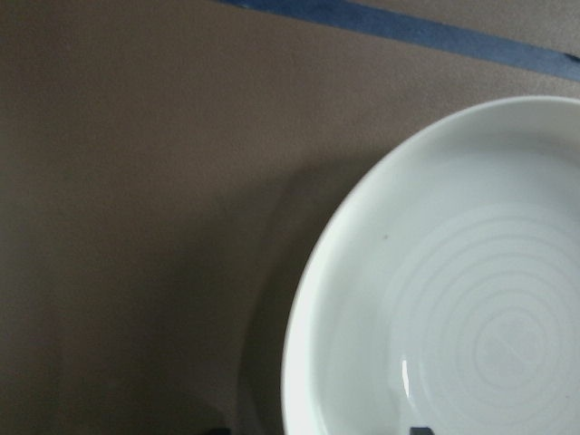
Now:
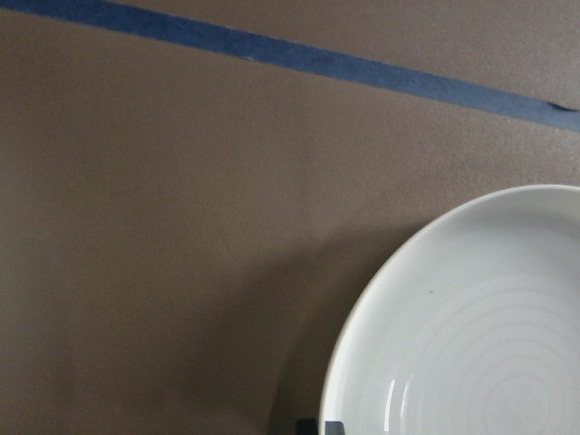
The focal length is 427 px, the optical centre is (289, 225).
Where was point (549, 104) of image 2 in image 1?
[567, 56]
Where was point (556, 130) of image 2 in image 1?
[575, 83]
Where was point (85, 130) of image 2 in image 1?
[68, 85]
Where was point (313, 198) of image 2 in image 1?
[316, 158]
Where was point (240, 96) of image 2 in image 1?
[236, 47]
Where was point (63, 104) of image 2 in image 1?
[44, 56]
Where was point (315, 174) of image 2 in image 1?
[318, 131]
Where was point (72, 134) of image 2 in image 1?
[55, 89]
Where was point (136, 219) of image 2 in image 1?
[126, 181]
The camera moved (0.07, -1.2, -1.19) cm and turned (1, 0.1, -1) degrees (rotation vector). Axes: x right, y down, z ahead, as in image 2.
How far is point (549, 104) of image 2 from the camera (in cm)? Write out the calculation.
In image 1: (567, 56)
Lens distortion: small
Without the rotation = (567, 56) rotated by (-1, -0.1, 1) degrees = (567, 70)
Disparity in y = 70 - 104 = -34 px
Pixels from centre = 70 - 225 = -155 px
Depth = (focal length × move down - pixels from centre × move ahead) / disparity = (427 × (-1.2) - (-155) × (-1.19)) / (-34) = (-512.4 - 184.45) / (-34) = -696.85 / (-34) = 20.5 cm
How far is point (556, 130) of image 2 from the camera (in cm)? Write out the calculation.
In image 1: (575, 83)
Lens distortion: small
Without the rotation = (575, 83) rotated by (-1, -0.1, 1) degrees = (575, 96)
Disparity in y = 96 - 130 = -34 px
Pixels from centre = 96 - 225 = -129 px
Depth = (focal length × move down - pixels from centre × move ahead) / disparity = (427 × (-1.2) - (-129) × (-1.19)) / (-34) = (-512.4 - 153.51) / (-34) = -665.91 / (-34) = 19.6 cm
